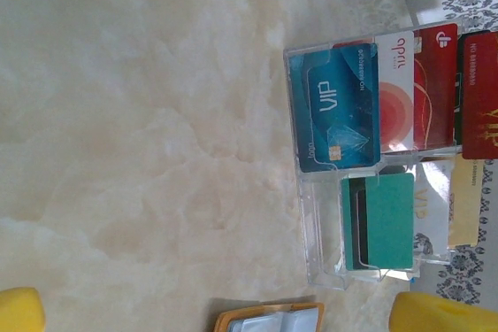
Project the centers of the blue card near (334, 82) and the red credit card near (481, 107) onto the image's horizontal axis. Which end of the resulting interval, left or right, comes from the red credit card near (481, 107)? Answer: right
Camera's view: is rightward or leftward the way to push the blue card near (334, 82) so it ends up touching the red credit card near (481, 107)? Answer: rightward
